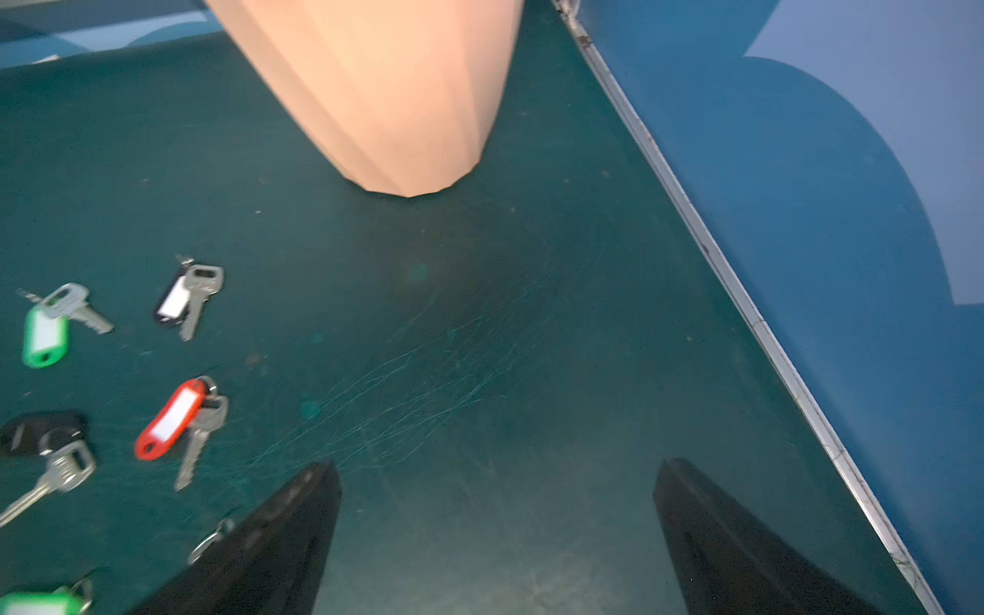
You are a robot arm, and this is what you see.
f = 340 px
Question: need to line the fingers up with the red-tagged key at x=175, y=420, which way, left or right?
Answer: Left.

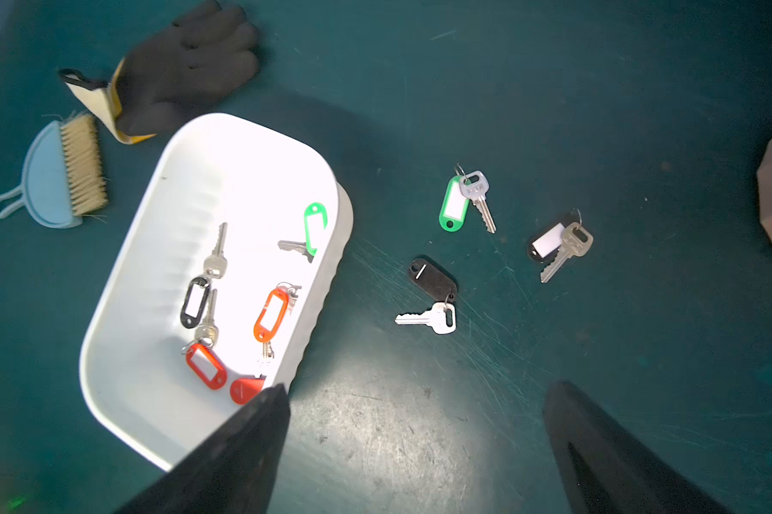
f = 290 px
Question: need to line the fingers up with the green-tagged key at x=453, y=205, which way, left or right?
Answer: Right.

